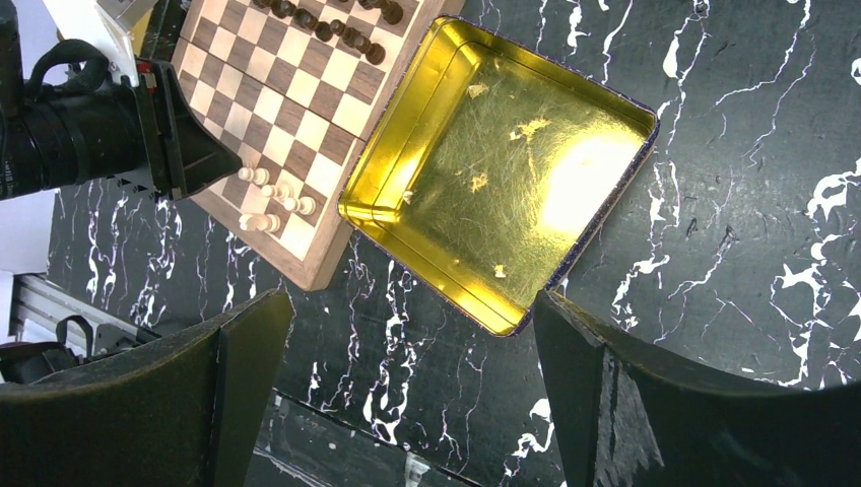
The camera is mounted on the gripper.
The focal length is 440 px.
From the fingertips, the distance to the board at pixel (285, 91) comes to 328 mm.
The along-axis distance from the fingertips to the gold tray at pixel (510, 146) works out to 191 mm.
Measured left/right from the fingertips, the gold tray sits 70 mm right.
